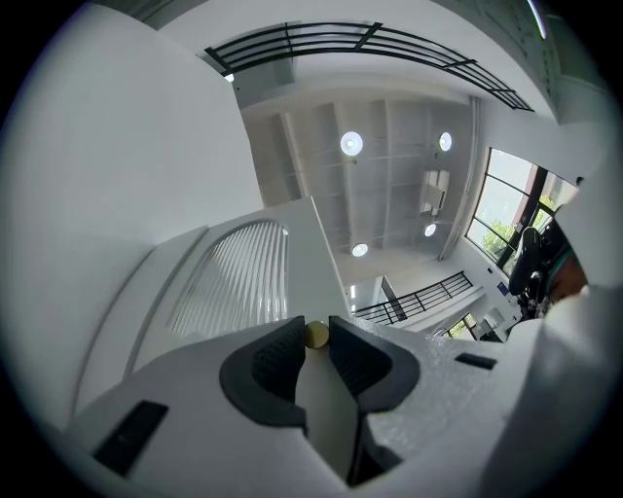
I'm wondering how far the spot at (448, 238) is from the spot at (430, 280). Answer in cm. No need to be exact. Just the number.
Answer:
185
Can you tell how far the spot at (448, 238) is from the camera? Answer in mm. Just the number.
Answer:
4714
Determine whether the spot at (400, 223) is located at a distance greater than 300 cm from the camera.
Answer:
Yep
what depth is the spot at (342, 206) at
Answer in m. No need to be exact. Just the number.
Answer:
4.99
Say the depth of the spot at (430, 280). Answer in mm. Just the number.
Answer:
4969
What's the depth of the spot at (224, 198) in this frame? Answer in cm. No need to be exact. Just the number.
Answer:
86
